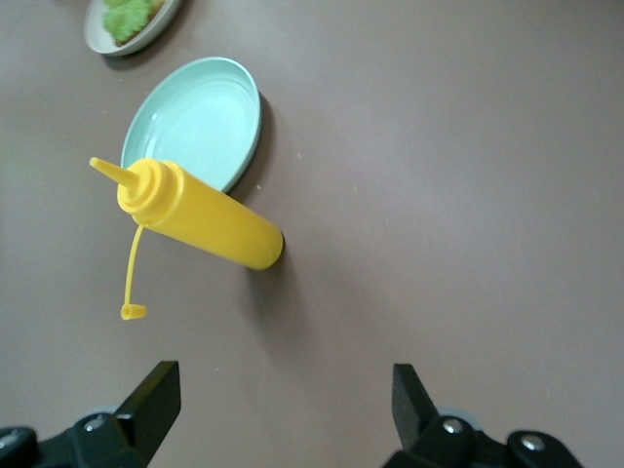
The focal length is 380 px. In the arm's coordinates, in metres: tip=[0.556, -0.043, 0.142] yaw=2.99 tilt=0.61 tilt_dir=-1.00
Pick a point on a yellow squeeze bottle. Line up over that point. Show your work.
Yellow squeeze bottle: at (168, 202)
Where the gripper would land: (378, 368)
Error right in the image ≈ -0.089 m
Error up in the image ≈ 0.101 m
Image right, in the arm's axes = (cos(yaw), sin(yaw)) = (cos(2.99), sin(2.99)) = (-0.989, 0.151)
Image up, in the arm's axes = (-sin(yaw), cos(yaw)) = (-0.151, -0.989)
Move = error right * image right + error up * image up = -0.089 * (-0.989, 0.151) + 0.101 * (-0.151, -0.989) = (0.073, -0.113) m
New position = tip + move = (0.556, -0.043) + (0.073, -0.113) = (0.629, -0.156) m
Distance to move = sqrt(0.073^2 + (-0.113)^2) = 0.135 m
Lined up already (within 0.02 m)? 0.135 >= 0.02, so no
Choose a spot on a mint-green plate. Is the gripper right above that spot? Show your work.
Mint-green plate: at (198, 121)
Where the gripper would land: (378, 368)
Error right in the image ≈ -0.198 m
Error up in the image ≈ 0.279 m
Image right, in the arm's axes = (cos(yaw), sin(yaw)) = (cos(2.99), sin(2.99)) = (-0.989, 0.151)
Image up, in the arm's axes = (-sin(yaw), cos(yaw)) = (-0.151, -0.989)
Move = error right * image right + error up * image up = -0.198 * (-0.989, 0.151) + 0.279 * (-0.151, -0.989) = (0.154, -0.306) m
New position = tip + move = (0.556, -0.043) + (0.154, -0.306) = (0.710, -0.349) m
Distance to move = sqrt(0.154^2 + (-0.306)^2) = 0.343 m
Lined up (within 0.02 m)? 0.343 >= 0.02, so no
